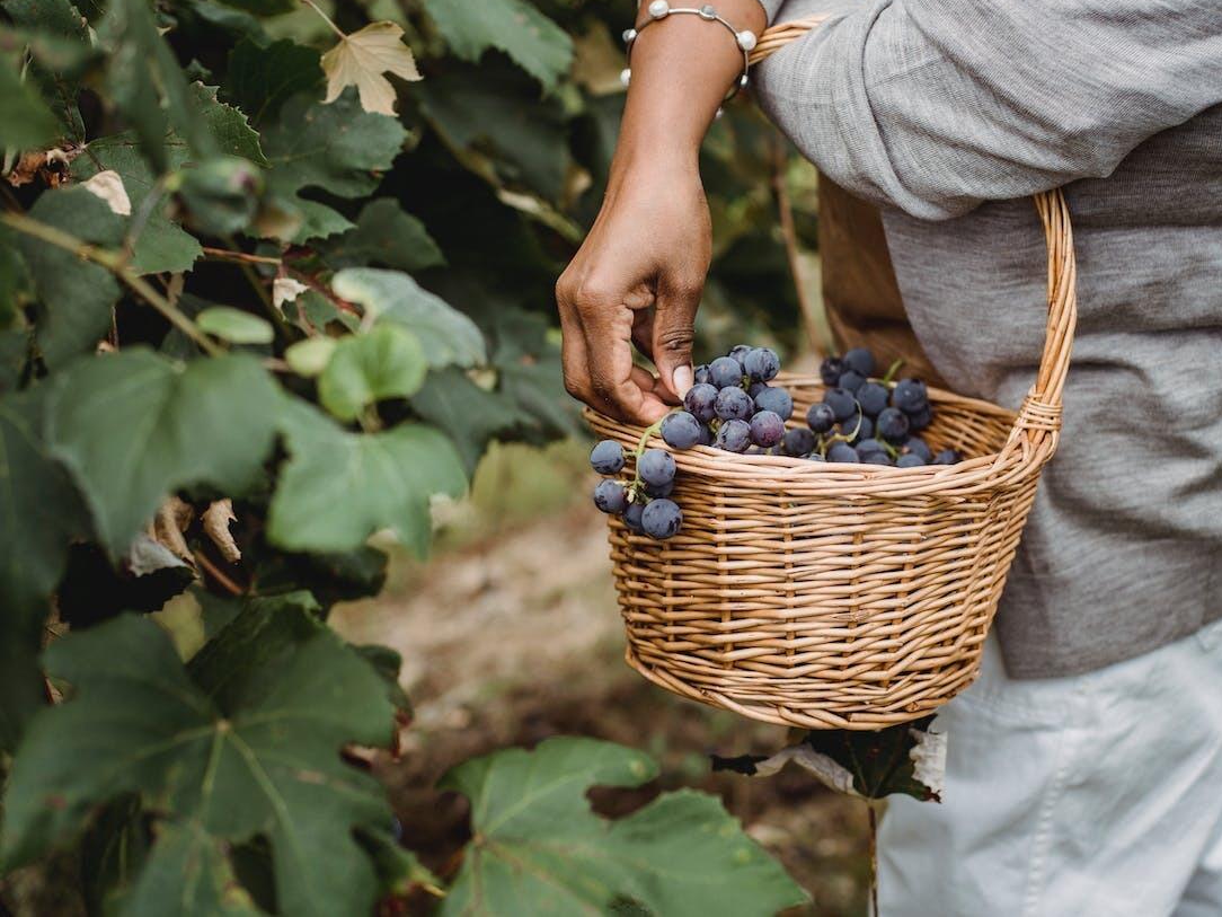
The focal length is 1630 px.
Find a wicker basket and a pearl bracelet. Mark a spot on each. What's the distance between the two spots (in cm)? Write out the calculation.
Wicker basket: pixel (843, 556), depth ≈ 93.3 cm
Pearl bracelet: pixel (700, 12), depth ≈ 103.1 cm
Offset across the image ≈ 34.6 cm
Depth offset = 103.1 − 93.3 = 9.8 cm
Distance = √(offset across the image² + depth offset²) = √(34.6² + 9.8²) = 36.0 cm
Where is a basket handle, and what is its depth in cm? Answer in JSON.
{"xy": [1060, 289], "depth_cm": 96.2}
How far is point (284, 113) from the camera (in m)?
1.072
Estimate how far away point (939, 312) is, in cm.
109.5
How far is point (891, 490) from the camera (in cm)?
90.7
